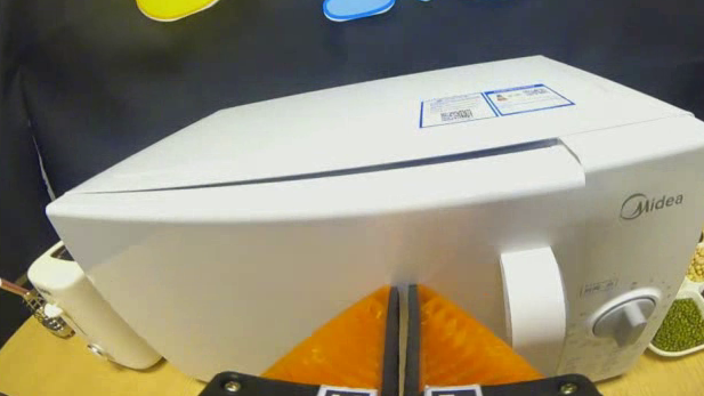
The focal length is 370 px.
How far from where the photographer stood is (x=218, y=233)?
0.487ft

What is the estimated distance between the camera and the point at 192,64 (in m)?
0.58

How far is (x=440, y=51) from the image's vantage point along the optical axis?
510 mm

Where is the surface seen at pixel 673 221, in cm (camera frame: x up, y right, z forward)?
(-1.8, 13.0, 11.2)

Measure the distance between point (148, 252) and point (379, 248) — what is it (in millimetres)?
121

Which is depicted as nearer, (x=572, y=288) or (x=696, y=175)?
(x=696, y=175)

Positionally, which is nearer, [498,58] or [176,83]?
[498,58]

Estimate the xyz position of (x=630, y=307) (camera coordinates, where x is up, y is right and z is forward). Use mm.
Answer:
(-70, 132, 140)

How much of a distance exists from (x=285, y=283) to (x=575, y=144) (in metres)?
0.13

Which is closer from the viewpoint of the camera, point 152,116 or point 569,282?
point 569,282

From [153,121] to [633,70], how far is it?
864 millimetres

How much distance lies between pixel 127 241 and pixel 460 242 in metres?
0.16

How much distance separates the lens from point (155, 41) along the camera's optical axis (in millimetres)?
569

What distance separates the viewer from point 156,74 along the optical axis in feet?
1.96

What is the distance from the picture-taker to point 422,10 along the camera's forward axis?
0.48 metres

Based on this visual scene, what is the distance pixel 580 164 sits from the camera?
109 mm

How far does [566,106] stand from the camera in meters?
0.15

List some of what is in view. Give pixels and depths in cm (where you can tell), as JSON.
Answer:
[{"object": "white microwave", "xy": [403, 207], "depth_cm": 12.4}, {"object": "white appliance", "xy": [89, 309]}, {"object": "white door handle", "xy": [534, 309]}, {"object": "round knob", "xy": [625, 317], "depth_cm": 14.2}]
